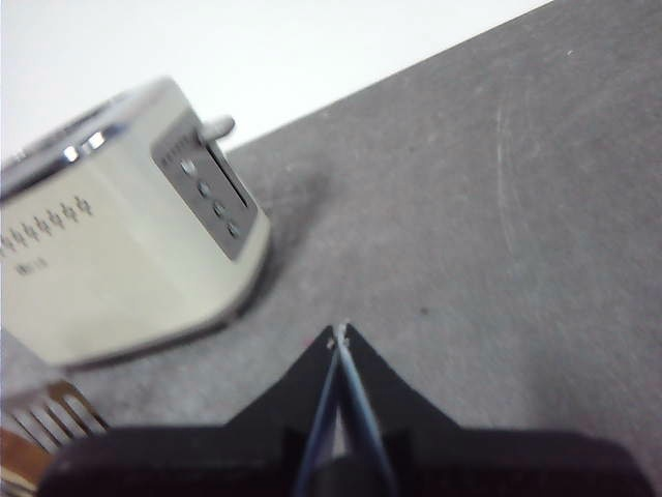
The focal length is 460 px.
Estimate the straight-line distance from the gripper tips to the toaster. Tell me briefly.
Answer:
Distance from the claw tips to the toaster is estimated at 271 mm.
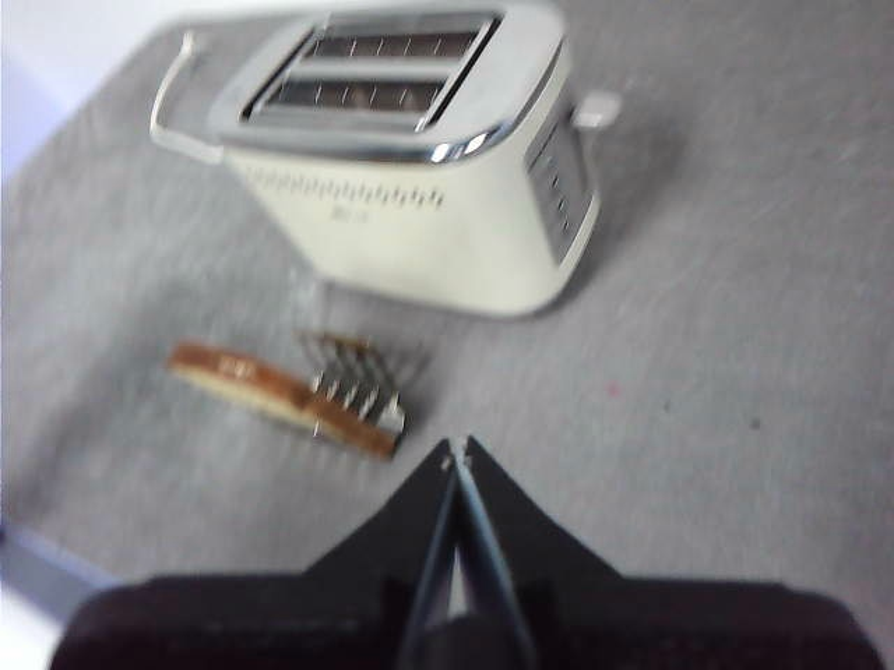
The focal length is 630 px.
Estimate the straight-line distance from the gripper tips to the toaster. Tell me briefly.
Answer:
Distance from the claw tips to the toaster is estimated at 285 mm.
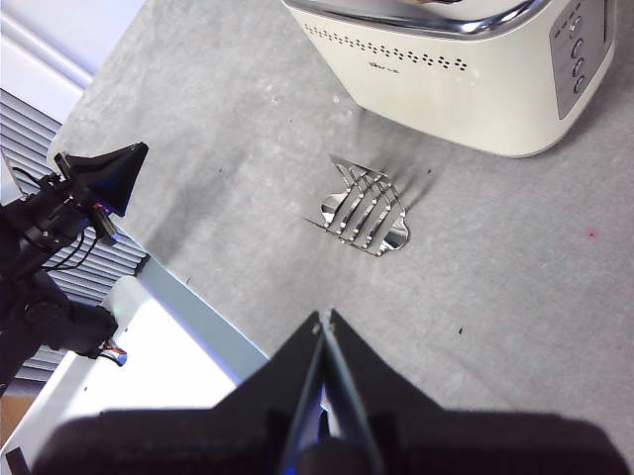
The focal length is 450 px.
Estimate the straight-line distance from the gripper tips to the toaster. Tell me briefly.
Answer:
Distance from the claw tips to the toaster is estimated at 265 mm.
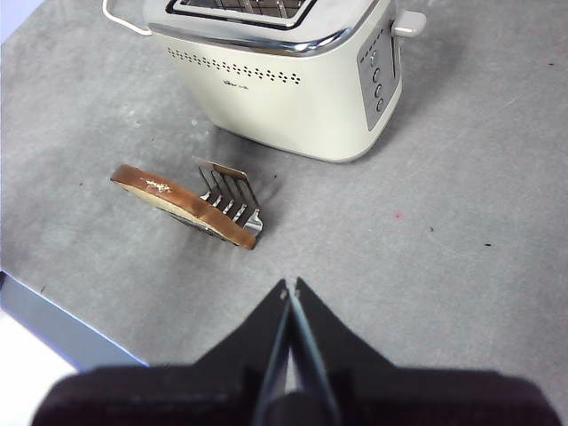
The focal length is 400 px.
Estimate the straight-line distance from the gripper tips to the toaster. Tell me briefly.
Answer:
Distance from the claw tips to the toaster is estimated at 282 mm.
